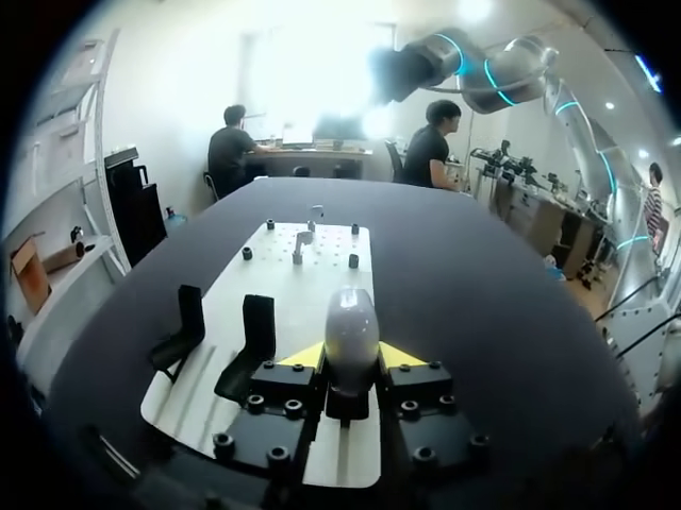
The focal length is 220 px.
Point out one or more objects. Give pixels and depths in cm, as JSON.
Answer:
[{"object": "case", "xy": [351, 322], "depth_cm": 8.3}, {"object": "board", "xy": [320, 266], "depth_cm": 23.3}]

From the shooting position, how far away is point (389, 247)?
289 mm

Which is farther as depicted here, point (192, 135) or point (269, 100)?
point (269, 100)

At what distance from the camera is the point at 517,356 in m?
0.14

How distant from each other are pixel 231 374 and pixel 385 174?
8.408ft

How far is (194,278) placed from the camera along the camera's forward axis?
0.20m

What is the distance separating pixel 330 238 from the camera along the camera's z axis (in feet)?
0.95

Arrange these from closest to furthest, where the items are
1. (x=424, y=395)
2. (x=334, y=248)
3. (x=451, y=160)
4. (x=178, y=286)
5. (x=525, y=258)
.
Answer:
1. (x=424, y=395)
2. (x=178, y=286)
3. (x=334, y=248)
4. (x=525, y=258)
5. (x=451, y=160)

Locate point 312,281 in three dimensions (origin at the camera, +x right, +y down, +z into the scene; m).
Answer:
(-0.036, 0.020, 0.210)

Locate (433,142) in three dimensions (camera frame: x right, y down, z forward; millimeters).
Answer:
(487, -688, 1122)

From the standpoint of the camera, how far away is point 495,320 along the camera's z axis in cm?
17.9

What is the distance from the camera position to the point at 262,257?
0.788ft

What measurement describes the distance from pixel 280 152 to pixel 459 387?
211.9cm

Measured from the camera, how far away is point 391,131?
2334 mm

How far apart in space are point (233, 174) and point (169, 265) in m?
1.80

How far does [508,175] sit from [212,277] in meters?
2.23

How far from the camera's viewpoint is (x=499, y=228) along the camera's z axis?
0.40 m
